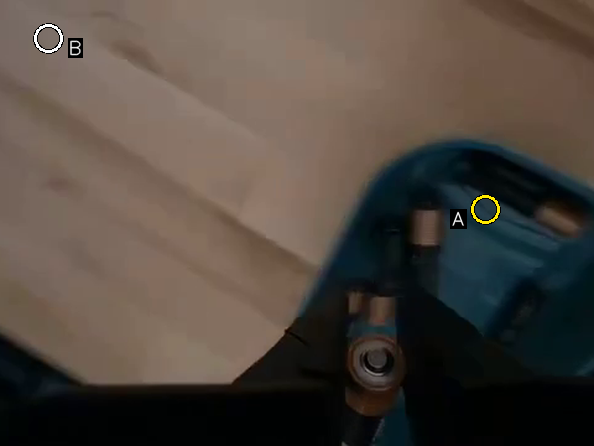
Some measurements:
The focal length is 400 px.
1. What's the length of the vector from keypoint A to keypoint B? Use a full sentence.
As the crow flies, keypoint A to keypoint B is 219 mm.
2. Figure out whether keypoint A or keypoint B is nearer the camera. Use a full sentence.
Of keypoint A and keypoint B, the one nearer the lens is keypoint A.
